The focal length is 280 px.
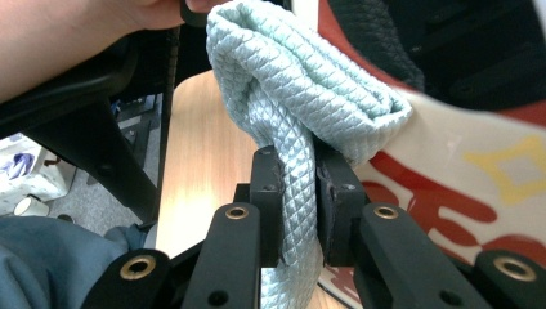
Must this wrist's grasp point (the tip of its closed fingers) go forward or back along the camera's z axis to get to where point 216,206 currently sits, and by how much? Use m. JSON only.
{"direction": "forward", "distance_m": 0.140}

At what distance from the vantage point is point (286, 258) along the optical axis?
8.4cm

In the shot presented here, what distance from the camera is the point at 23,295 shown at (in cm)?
20.6

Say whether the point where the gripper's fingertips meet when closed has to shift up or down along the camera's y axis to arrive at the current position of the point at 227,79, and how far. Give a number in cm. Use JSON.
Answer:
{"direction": "up", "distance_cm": 3.1}

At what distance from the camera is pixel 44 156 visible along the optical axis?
1247 millimetres

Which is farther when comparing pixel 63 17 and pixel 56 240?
pixel 56 240

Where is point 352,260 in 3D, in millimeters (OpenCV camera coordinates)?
(22, 30, 78)

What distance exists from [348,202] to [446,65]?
1.67 inches

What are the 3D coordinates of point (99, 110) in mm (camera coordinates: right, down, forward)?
(-187, -48, 301)

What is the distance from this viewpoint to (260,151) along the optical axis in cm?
9.3

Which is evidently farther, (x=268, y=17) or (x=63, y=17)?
(x=63, y=17)

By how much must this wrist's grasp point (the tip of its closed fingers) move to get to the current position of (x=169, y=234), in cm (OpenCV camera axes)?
(-10.1, 6.6, 13.8)

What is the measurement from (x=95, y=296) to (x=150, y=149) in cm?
137.1

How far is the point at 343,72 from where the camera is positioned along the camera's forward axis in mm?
76

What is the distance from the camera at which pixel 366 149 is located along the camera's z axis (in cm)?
8.0

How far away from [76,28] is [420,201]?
0.255m

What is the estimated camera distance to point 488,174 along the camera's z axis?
75mm

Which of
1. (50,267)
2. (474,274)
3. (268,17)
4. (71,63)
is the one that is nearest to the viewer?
(474,274)

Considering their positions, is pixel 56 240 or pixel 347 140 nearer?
pixel 347 140

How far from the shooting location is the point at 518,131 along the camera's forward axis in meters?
0.065

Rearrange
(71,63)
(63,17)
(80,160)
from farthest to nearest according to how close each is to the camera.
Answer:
(80,160), (71,63), (63,17)

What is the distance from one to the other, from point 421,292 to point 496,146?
0.046 meters

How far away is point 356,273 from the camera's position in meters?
0.075

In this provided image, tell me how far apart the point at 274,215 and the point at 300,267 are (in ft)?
0.071

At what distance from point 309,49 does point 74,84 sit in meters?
0.249

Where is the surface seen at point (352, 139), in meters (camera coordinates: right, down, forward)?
(0.023, -0.004, 0.080)

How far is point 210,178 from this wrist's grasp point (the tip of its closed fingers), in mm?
175
